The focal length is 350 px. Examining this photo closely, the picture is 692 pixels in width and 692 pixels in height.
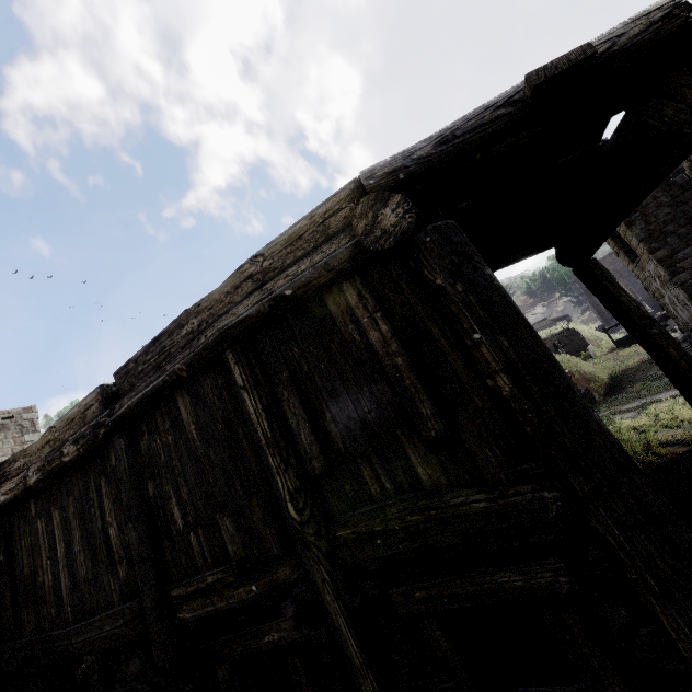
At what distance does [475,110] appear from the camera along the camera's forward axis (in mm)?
2886

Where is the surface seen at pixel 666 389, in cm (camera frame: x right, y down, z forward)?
(1283, 171, 1411)

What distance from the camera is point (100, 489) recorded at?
16.4ft

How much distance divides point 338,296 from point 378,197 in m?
0.96

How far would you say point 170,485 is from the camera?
4.30 m

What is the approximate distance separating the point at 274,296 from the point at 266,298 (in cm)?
10

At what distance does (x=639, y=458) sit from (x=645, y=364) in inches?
695

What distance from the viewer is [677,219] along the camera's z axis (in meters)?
15.2

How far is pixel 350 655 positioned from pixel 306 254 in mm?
3691

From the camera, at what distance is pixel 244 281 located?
4.00 metres

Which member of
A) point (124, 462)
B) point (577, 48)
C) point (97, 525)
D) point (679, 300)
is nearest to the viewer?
point (577, 48)

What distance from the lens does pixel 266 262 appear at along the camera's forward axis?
3867mm

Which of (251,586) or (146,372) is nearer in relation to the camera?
(251,586)

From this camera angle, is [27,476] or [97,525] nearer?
[97,525]

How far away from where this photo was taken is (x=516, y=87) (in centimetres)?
277

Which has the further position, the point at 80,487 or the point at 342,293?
the point at 80,487

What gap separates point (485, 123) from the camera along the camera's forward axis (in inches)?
110

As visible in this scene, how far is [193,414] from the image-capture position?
4215 millimetres

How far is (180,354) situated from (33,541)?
454cm

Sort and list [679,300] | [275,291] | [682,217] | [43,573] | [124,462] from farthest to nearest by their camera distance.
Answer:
[679,300] → [682,217] → [43,573] → [124,462] → [275,291]

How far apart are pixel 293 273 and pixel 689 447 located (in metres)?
9.90

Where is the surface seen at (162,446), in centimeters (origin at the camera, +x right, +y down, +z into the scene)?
(-233, 126, 444)

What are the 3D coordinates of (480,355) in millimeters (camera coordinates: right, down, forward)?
(1056, 69, 2770)
